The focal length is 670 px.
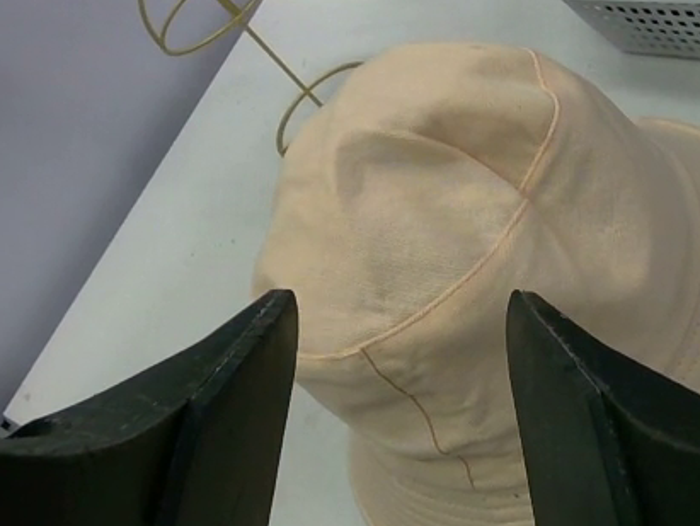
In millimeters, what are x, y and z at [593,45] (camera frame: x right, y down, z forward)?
(212, -189, 555)

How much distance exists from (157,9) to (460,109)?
2.771ft

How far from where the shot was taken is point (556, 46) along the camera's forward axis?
0.582 meters

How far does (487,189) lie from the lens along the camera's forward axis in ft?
0.744

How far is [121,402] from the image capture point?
0.283 feet

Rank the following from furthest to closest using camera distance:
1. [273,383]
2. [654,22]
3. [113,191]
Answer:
[113,191] → [654,22] → [273,383]

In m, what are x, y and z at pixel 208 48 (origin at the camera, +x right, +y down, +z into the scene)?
(-0.215, -0.327, 1.015)

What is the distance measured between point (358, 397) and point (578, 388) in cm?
16.5

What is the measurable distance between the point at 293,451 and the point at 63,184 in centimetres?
54.5

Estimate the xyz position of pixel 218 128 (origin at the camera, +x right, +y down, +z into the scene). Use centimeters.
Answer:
(-17.0, -17.6, 87.8)

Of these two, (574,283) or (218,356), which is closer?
(218,356)

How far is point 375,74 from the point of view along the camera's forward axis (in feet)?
0.853

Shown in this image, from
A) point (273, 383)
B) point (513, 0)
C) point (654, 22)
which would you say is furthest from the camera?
point (513, 0)

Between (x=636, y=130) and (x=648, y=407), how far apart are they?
198mm

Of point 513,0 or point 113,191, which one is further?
point 113,191

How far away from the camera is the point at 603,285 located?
0.726 ft

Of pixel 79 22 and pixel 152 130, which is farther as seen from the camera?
pixel 152 130

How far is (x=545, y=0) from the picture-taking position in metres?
0.621

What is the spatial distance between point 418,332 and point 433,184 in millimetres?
51

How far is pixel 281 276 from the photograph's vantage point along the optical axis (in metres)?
0.256

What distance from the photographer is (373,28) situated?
78.3 cm

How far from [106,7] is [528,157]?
2.730 ft

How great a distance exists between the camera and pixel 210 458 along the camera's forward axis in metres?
0.091
